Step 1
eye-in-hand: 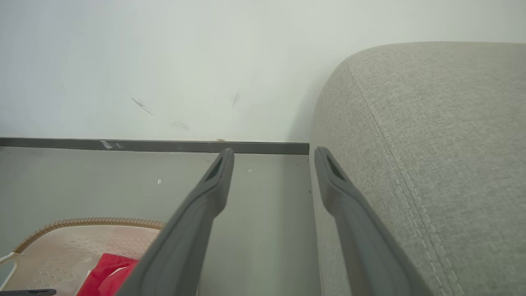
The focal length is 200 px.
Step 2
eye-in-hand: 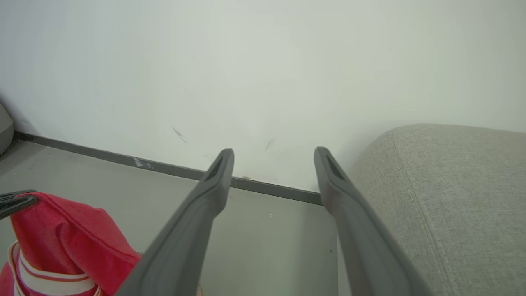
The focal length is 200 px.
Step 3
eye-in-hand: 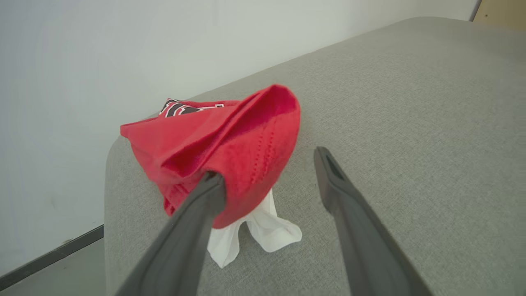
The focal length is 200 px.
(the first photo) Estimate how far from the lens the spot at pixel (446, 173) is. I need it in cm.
approximately 12.2 cm
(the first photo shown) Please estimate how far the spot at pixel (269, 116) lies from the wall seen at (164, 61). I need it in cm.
approximately 25.9 cm
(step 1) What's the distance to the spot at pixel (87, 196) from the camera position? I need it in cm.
approximately 51.9 cm
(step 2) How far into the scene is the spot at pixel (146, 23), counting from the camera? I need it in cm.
approximately 37.9 cm
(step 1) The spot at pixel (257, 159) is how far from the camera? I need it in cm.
approximately 58.3 cm
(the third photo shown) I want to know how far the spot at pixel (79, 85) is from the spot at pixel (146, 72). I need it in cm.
approximately 11.8 cm
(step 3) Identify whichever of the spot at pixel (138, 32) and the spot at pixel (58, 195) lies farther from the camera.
the spot at pixel (58, 195)
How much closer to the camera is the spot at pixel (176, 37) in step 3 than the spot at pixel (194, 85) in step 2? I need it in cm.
6.0 cm
